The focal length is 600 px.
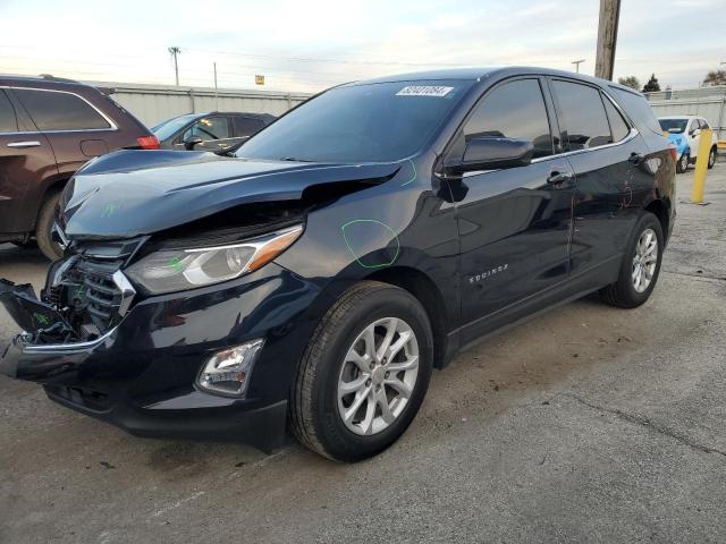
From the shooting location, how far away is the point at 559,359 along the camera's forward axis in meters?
3.85

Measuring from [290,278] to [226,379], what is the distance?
443mm

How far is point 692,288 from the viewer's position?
543 cm

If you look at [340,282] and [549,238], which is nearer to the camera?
[340,282]

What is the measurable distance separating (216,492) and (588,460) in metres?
1.64

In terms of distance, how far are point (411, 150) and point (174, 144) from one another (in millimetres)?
8109

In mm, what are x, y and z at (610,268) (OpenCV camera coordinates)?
(1779, -28, 4289)

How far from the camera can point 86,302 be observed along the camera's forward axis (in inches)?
95.5

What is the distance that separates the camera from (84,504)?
240cm

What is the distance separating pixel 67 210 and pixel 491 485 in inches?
89.9

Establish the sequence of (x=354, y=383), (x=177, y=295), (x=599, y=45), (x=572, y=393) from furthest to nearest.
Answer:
(x=599, y=45) → (x=572, y=393) → (x=354, y=383) → (x=177, y=295)

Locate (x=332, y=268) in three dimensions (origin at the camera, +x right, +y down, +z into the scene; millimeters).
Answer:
(-120, -16, 2377)

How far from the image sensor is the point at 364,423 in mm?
2621

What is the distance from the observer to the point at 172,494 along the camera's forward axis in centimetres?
246

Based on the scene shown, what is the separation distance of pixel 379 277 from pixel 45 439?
180 centimetres

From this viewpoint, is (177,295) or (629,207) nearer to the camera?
(177,295)

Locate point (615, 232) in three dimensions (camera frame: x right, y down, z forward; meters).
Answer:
(1.77, -0.27, 4.19)

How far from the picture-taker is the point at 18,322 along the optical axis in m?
2.75

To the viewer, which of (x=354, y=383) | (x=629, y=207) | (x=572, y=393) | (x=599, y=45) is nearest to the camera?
(x=354, y=383)

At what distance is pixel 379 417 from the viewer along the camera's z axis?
8.84ft

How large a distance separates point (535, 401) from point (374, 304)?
51.8 inches

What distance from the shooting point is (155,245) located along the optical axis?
2238mm

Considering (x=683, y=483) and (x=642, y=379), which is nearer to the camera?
(x=683, y=483)
